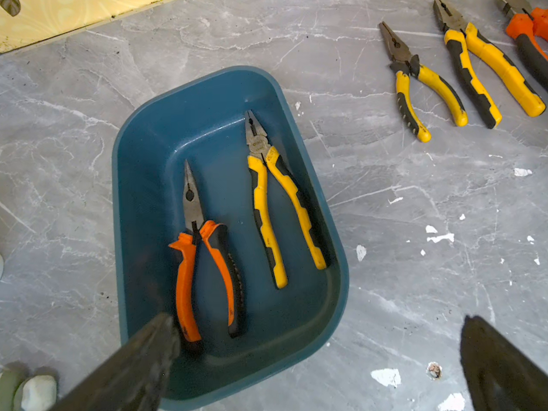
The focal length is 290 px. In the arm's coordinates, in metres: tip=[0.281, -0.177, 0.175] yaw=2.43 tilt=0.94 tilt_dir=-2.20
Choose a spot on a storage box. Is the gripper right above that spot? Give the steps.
Storage box: at (145, 166)
Where the gripper would land: (332, 326)
Offset right in the picture ≈ -0.184 m
Offset up in the picture ≈ 0.134 m
Picture right, in the arm's axes = (cos(yaw), sin(yaw)) = (cos(2.43), sin(2.43)) = (-0.757, 0.653)
Picture up, in the arm's axes = (-sin(yaw), cos(yaw)) = (-0.653, -0.757)
Move = offset right × picture right + offset up × picture up = -0.184 × (-0.757, 0.653) + 0.134 × (-0.653, -0.757) = (0.052, -0.222) m
New position = tip + move = (0.281, -0.177) + (0.052, -0.222) = (0.333, -0.399) m
Distance to move = √(0.052² + (-0.222)²) = 0.228 m
Lined up (within 0.02 m)? 0.228 ≥ 0.02, so no
